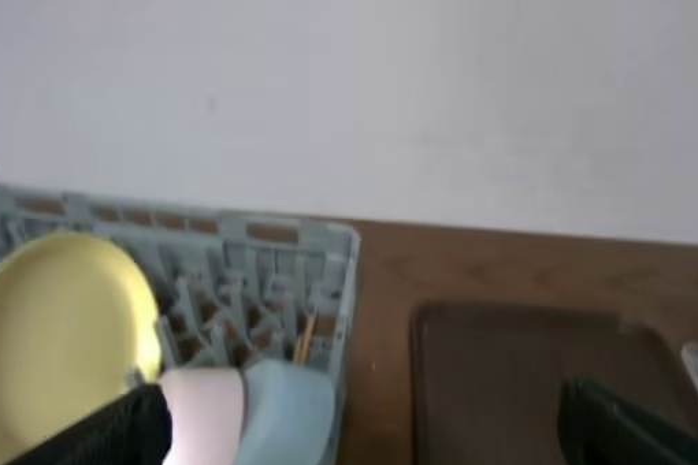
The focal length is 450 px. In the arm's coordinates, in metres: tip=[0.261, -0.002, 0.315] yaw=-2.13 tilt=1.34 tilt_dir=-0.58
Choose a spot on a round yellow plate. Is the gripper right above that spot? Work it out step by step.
Round yellow plate: at (54, 334)
Where the gripper would land: below the picture
Error right in the picture ≈ -0.224 m
Error up in the picture ≈ 0.176 m
Picture right, in the arm's axes = (cos(yaw), sin(yaw)) = (cos(-2.13), sin(-2.13)) = (-0.531, -0.848)
Picture up, in the arm's axes = (-sin(yaw), cos(yaw)) = (0.848, -0.531)
Move = error right × picture right + error up × picture up = -0.224 × (-0.531, -0.848) + 0.176 × (0.848, -0.531) = (0.268, 0.096) m
Goal = tip + move = (0.261, -0.002) + (0.268, 0.096) = (0.529, 0.094) m
Distance to move = √(0.268² + 0.096²) = 0.285 m
Lined up (within 0.02 m)? 0.285 ≥ 0.02, so no
